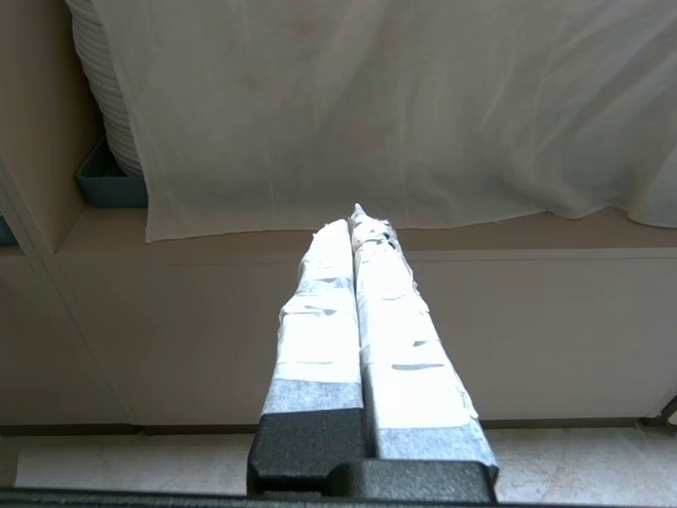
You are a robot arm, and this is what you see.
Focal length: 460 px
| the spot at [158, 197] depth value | 49.6 centimetres |
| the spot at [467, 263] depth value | 48.8 centimetres |
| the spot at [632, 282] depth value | 52.1 centimetres |
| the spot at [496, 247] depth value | 48.2 centimetres |
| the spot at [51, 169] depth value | 45.6 centimetres |
